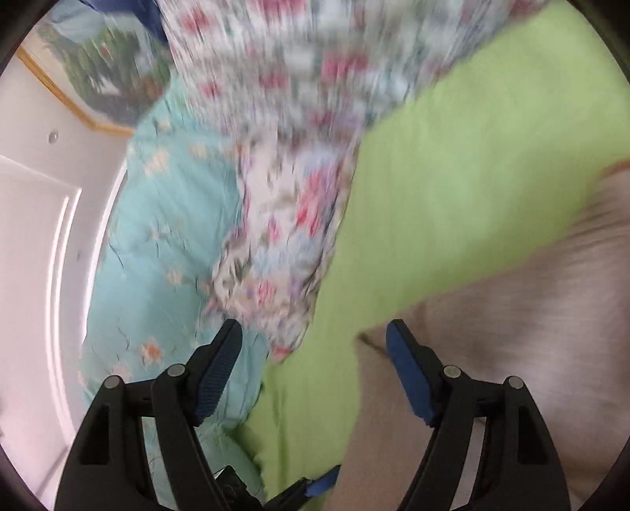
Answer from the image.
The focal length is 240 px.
Find the depth of the spot at pixel (227, 427). Measure in millimetres.
~534 mm.
Let me know the depth of the spot at pixel (236, 115). Measure in millimetres.
~395 mm.
How far is the spot at pixel (236, 229) from me, looking through this camera, in millimetres?
~504 mm.
